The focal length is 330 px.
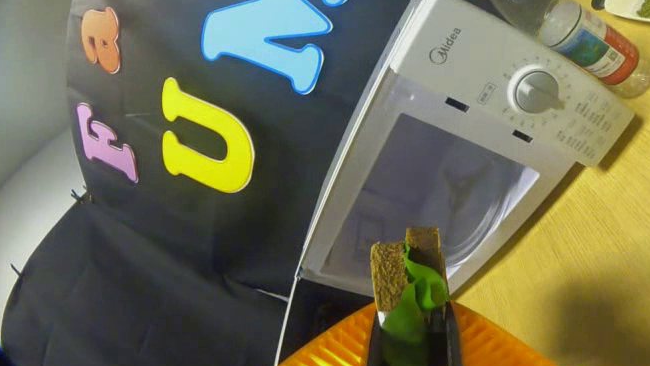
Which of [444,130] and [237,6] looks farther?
[237,6]

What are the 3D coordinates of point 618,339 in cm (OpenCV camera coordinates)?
(21.9, 15.2, 15.2)

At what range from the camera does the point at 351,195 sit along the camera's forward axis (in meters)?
0.325

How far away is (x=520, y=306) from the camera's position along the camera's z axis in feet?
0.928

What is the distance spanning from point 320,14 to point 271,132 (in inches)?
12.14

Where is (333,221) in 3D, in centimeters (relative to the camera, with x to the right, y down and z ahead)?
(0.8, 4.7, 34.8)

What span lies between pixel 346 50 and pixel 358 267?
16.83 inches

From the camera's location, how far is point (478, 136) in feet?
0.832

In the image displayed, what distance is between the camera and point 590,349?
175mm

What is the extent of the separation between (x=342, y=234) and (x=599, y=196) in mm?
275

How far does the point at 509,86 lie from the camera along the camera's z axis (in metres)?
0.197

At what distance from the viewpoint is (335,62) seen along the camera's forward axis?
57.7 cm

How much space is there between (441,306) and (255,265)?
1.006 metres

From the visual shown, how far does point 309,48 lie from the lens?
56.8 cm

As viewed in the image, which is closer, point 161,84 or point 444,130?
point 444,130

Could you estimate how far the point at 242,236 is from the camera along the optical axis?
38.31 inches

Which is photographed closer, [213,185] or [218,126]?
[218,126]

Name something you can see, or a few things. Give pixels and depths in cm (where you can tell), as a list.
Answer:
- white microwave [466, 104]: 21.5 cm
- clear plastic bottle [566, 26]
- orange ridged plate [501, 354]: 8.1 cm
- glass turntable [466, 204]
- round dial [536, 91]: 19.3 cm
